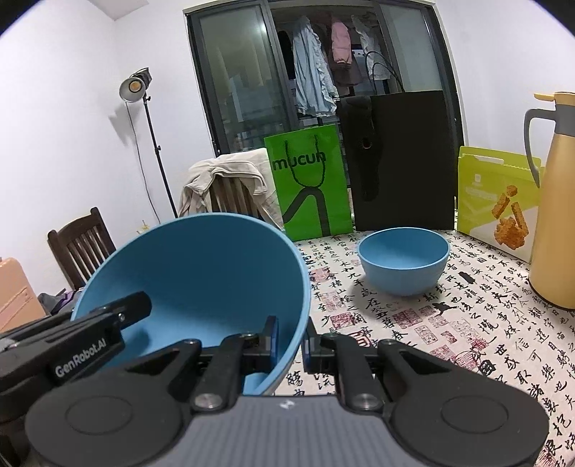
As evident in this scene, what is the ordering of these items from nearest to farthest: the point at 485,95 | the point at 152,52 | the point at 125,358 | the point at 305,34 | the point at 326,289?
the point at 125,358 < the point at 326,289 < the point at 152,52 < the point at 485,95 < the point at 305,34

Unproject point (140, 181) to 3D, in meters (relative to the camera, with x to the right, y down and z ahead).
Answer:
(-1.137, -0.607, 1.778)

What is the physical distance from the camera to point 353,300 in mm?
429

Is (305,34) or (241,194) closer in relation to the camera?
(241,194)

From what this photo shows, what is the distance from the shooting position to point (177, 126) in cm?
167.4

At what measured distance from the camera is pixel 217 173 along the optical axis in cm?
129.6

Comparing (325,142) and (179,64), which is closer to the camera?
(325,142)

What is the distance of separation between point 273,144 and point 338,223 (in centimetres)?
25.8

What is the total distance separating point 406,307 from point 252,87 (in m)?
2.131

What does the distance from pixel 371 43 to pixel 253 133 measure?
73.87 inches

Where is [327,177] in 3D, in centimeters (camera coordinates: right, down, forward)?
(9.6, -20.2, 62.8)

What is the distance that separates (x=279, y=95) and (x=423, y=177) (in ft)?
5.893

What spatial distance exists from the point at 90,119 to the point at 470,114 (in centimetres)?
324.0

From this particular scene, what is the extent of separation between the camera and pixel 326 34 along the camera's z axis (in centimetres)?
208.6

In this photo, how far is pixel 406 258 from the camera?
1.516 feet

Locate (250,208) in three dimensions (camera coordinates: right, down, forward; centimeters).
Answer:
(-20.0, -27.5, 139.8)

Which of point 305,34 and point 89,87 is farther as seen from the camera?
point 305,34

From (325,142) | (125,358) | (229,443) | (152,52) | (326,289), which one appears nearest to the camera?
(229,443)

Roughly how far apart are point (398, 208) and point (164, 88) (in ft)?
6.196

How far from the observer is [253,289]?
177 millimetres

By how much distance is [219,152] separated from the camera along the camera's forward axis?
6.475 ft

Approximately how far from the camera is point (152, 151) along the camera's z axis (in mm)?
1619

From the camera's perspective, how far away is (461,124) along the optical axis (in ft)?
6.786
